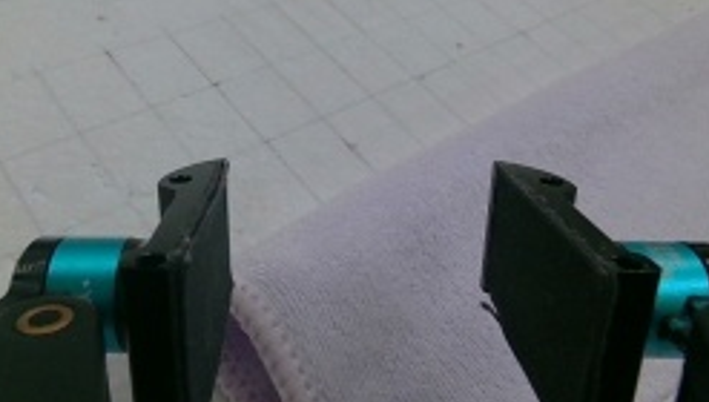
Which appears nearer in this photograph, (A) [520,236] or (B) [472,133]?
(A) [520,236]

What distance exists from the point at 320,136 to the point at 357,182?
1.7cm

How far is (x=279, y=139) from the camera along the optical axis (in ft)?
0.532

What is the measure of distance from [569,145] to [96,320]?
160 millimetres

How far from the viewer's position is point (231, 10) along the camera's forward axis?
0.191 metres

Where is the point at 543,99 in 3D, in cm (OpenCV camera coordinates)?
(6.0, -3.3, 20.5)

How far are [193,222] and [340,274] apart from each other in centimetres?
4.2

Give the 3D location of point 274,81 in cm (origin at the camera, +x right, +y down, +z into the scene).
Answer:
(-2.3, -3.4, 17.6)

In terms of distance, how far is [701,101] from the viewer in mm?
233

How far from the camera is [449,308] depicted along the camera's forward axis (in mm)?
122

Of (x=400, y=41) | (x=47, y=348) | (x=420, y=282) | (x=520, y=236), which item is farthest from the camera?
(x=400, y=41)

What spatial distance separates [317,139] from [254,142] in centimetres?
1.7

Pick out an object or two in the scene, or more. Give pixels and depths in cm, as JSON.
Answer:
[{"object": "lavender towel", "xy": [595, 113], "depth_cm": 20.8}]

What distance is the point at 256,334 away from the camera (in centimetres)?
9.7

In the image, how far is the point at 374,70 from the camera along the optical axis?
192 mm

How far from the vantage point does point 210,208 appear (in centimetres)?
8.3

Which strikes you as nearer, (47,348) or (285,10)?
(47,348)

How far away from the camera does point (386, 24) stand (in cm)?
21.0
